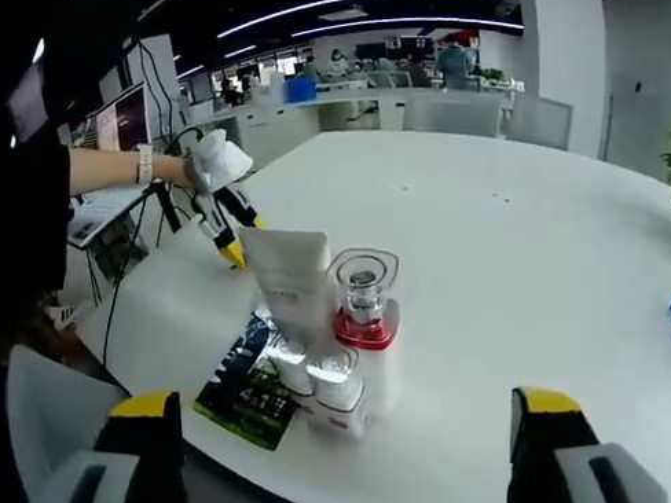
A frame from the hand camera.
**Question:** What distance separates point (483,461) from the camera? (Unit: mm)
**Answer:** 175 mm

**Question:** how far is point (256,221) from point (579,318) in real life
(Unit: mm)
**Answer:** 500 mm

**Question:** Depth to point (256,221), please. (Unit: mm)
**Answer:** 460 mm

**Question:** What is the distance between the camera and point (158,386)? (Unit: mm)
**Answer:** 282 mm

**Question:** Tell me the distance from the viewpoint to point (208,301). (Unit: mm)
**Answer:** 403 mm

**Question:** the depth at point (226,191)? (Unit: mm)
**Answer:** 422 mm

